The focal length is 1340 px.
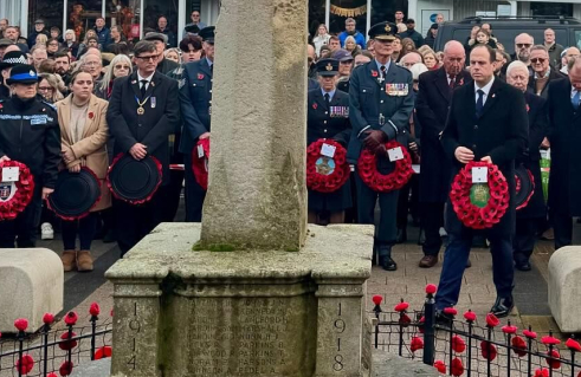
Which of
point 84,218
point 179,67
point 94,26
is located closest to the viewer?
point 84,218

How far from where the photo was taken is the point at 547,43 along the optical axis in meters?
19.1

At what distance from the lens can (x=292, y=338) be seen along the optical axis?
558cm

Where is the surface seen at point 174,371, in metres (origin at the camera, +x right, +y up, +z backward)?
(-0.48, -0.76, -5.60)

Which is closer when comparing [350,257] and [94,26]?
[350,257]

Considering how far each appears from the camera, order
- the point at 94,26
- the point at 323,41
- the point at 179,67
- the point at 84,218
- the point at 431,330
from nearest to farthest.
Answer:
the point at 431,330 < the point at 84,218 < the point at 179,67 < the point at 323,41 < the point at 94,26

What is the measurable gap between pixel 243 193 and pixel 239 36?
0.66 metres

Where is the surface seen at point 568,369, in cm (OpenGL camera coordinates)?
(182, -118, -868)

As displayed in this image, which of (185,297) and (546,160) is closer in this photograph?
(185,297)

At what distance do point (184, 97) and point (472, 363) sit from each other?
4973mm

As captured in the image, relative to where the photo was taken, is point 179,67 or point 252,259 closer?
point 252,259

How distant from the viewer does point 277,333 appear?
18.2 feet

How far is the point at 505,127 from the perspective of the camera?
10.3 meters

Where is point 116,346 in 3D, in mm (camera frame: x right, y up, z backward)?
(-717, -655, -5581)

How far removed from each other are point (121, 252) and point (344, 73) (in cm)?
305

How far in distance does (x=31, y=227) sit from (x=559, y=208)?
4.96 m

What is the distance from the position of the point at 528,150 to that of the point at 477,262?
3.98ft

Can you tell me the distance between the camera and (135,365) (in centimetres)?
557

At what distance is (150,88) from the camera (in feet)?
41.5

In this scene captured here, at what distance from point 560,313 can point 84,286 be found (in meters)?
4.30

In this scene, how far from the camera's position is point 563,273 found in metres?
9.80

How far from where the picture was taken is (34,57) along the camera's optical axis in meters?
17.9

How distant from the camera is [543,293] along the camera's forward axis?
449 inches
